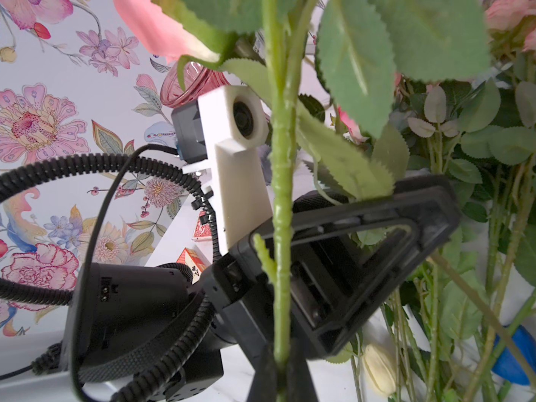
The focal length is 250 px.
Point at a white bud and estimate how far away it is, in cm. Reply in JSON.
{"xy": [379, 363], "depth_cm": 25.3}
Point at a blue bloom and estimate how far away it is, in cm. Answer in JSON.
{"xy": [62, 227], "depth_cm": 55.5}
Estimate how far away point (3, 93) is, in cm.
42.2
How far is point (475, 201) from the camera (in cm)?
26.2
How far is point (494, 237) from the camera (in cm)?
24.5
